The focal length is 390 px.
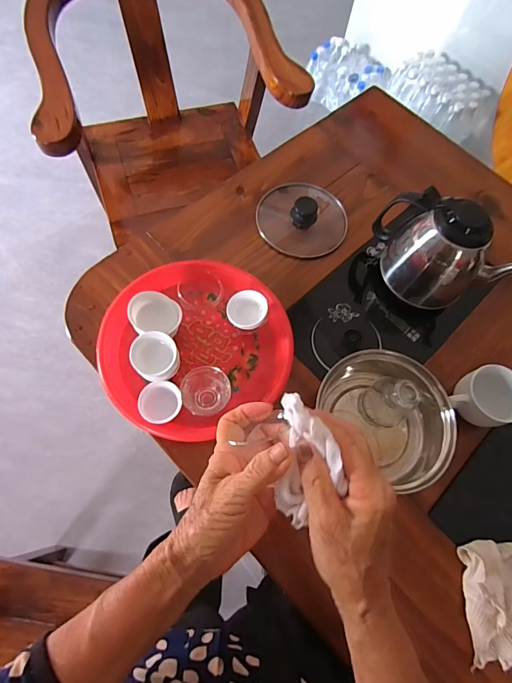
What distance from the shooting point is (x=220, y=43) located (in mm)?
1795

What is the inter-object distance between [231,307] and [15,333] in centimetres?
106.1

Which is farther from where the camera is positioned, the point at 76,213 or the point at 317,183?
the point at 76,213

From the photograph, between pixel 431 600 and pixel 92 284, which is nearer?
pixel 431 600

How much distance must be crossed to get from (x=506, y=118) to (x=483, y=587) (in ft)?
5.08

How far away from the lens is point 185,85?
1.69 meters

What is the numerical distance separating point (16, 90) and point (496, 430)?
220.8cm

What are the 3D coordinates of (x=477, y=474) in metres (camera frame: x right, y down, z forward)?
(0.300, 0.179, 0.525)

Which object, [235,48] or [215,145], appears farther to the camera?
[235,48]

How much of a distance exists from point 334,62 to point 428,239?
158.7cm

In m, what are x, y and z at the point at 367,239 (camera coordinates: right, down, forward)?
(0.184, -0.168, 0.637)

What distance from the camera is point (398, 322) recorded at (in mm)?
599

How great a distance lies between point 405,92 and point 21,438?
1752 mm

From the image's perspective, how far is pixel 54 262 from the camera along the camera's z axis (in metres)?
1.40

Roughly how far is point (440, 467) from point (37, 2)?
1.18 metres

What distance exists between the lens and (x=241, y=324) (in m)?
0.53

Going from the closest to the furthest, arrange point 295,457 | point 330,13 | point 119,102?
point 295,457 < point 119,102 < point 330,13

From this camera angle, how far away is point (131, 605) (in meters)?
0.27

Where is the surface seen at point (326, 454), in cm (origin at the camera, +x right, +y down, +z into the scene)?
(4.9, 7.8, 27.0)

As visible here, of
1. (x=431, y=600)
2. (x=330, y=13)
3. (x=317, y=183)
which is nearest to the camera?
(x=431, y=600)

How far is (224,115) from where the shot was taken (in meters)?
1.21

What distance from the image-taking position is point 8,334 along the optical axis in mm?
1277

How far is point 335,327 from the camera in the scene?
58.4 centimetres
